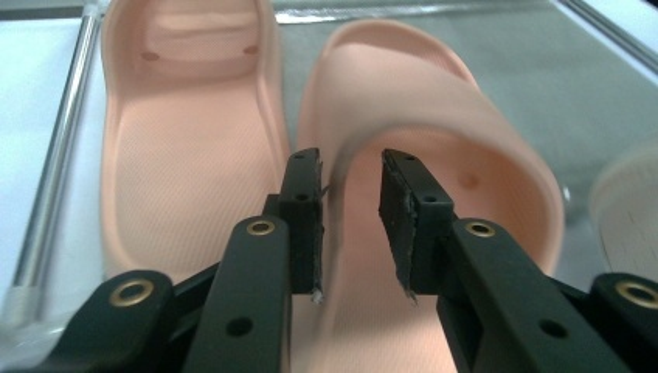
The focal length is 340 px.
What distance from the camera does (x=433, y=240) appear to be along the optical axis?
82 millimetres

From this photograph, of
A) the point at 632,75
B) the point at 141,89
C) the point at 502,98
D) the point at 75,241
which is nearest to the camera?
the point at 75,241

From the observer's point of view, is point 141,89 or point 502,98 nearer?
point 141,89

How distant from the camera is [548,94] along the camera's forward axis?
0.262 meters

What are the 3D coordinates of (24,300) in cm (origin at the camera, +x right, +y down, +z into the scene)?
(-12.3, 4.7, 13.5)

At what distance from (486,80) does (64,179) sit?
0.955 ft

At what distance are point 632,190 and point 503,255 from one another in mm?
105

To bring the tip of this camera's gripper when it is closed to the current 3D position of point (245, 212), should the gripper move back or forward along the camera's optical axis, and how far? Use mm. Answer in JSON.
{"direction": "forward", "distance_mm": 27}

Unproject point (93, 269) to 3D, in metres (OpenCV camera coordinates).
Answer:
(-0.107, 0.038, 0.153)

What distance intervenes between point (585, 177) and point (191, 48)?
0.269 metres

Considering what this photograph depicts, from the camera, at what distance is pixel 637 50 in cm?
31.8

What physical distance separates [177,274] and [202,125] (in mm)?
78

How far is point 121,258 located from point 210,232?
33 mm

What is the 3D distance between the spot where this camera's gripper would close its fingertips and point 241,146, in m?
0.076

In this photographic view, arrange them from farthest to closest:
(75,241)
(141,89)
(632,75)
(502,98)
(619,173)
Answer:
(632,75) → (502,98) → (141,89) → (75,241) → (619,173)

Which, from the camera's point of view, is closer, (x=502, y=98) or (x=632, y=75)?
(x=502, y=98)

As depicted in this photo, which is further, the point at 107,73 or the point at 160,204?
the point at 107,73

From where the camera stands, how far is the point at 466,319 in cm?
7.1

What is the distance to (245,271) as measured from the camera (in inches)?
2.47

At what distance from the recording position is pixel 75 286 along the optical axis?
0.485ft

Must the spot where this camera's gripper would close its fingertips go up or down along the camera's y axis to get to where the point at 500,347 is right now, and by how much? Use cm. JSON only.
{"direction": "down", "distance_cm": 1.9}

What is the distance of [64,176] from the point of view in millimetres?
179

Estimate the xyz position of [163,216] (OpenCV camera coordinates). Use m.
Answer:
(-0.066, 0.012, 0.134)

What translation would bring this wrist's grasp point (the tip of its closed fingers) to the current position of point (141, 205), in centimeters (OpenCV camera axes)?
(-8.6, 0.2, 2.4)

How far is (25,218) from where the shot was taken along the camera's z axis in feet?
0.539

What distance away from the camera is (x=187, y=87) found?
0.625 feet
